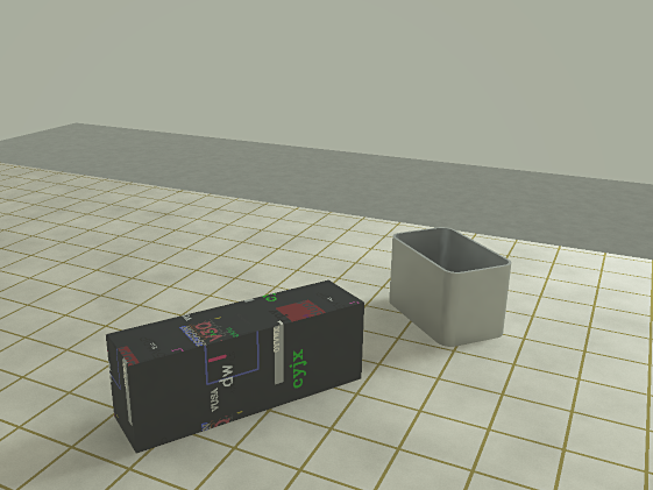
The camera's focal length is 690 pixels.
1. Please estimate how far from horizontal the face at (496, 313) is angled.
~90°
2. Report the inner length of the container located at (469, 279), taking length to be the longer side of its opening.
~9.2 cm
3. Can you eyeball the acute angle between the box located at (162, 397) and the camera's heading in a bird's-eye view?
~56°
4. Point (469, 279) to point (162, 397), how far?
~24.7 cm
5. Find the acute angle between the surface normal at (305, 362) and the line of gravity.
~90°
